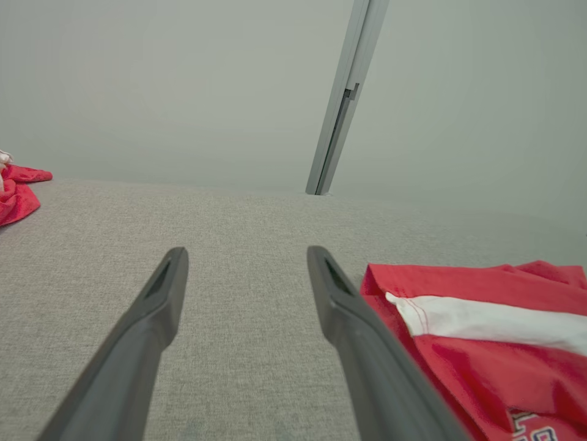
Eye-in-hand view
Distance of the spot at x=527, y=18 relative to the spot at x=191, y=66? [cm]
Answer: The distance is about 70.5 centimeters.
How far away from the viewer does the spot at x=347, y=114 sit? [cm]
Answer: I'd estimate 69.5 centimeters.
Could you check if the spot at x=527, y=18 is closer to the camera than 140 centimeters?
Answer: Yes
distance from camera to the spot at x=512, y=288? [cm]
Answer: The spot at x=512, y=288 sits about 23.4 centimeters away.
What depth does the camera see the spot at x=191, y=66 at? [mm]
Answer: 549 millimeters from the camera.
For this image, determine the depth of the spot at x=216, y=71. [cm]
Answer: I'd say 56.7 centimeters.
